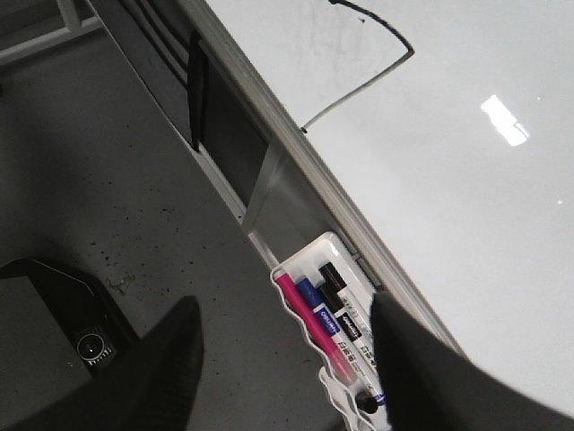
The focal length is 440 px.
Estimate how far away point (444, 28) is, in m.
0.270
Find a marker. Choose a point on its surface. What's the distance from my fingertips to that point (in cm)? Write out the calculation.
Where the fingertips would meet: at (293, 325), depth ~ 11.7 cm
Marker: at (343, 370), depth ~ 44.0 cm
Forward = object depth - fingertip depth = 44.0 - 11.7 = 32.3 cm
Right of the fingertips ~ 5.2 cm
Down from the fingertips ~ 13.2 cm
Distance = sqrt(forward**2 + right**2 + down**2) = sqrt(32.3**2 + 5.2**2 + 13.2**2) = 35.3 cm
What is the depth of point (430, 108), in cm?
28.3
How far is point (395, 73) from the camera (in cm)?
29.0
